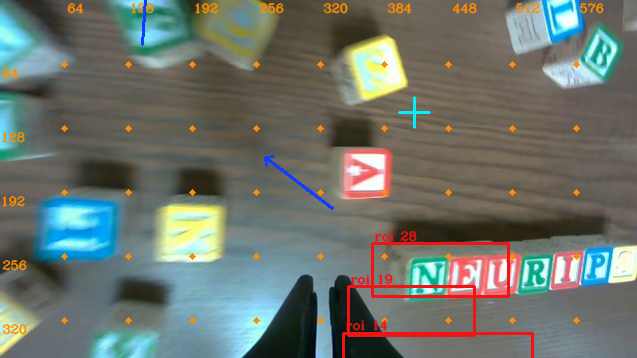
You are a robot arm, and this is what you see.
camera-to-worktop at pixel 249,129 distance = 202 mm
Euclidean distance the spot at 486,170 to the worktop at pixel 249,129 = 181 mm
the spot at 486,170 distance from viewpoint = 250 mm
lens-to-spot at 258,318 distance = 220 mm
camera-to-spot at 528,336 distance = 285 mm
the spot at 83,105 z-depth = 178 mm
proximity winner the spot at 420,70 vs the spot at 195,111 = the spot at 195,111
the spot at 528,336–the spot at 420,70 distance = 252 mm
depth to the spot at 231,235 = 208 mm
